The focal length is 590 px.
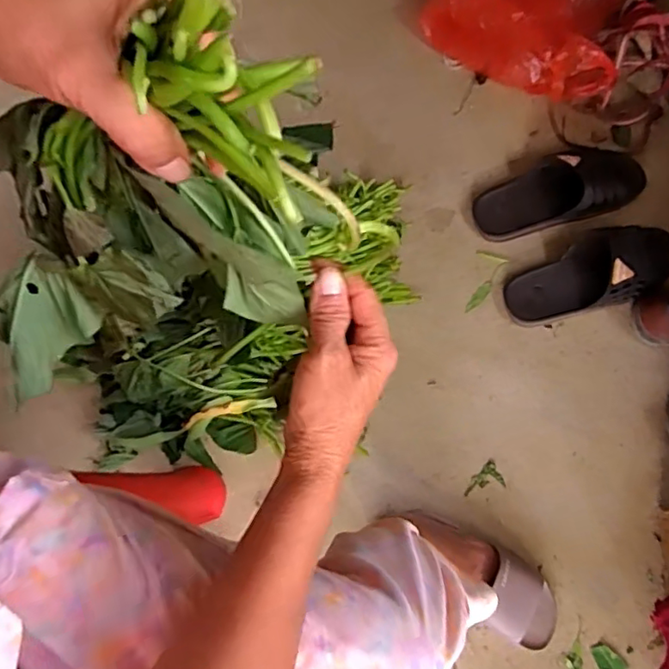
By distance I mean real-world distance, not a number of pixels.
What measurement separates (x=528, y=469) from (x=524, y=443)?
3.7 centimetres

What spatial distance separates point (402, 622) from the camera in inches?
13.61

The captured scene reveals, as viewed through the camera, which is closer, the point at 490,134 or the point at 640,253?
the point at 640,253

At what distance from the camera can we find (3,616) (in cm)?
29.3

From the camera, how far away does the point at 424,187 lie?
932 mm

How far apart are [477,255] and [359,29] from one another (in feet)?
1.408

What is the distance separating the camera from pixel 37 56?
24.6cm

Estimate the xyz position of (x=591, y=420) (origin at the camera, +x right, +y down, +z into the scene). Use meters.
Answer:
(0.368, 0.122, 0.783)

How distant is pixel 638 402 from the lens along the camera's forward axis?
2.560ft

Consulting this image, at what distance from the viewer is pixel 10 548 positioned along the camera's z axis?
0.369 metres

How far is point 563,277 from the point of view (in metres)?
0.824

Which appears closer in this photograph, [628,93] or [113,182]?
[113,182]

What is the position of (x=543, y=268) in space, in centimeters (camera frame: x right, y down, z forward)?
(31.2, -9.4, 84.5)

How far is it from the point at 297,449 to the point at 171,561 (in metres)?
0.117

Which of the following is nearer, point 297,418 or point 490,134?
point 297,418

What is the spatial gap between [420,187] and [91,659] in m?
0.771

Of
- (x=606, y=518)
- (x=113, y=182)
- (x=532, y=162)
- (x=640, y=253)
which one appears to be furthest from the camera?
(x=532, y=162)

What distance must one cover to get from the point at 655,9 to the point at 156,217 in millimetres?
879

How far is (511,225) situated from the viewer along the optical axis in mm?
880

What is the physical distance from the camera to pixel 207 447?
2.742 feet

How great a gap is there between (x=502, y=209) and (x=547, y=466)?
387mm

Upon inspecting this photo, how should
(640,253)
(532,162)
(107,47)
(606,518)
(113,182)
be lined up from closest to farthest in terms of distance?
(107,47)
(113,182)
(606,518)
(640,253)
(532,162)

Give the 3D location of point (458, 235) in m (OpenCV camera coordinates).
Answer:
(0.197, -0.146, 0.904)
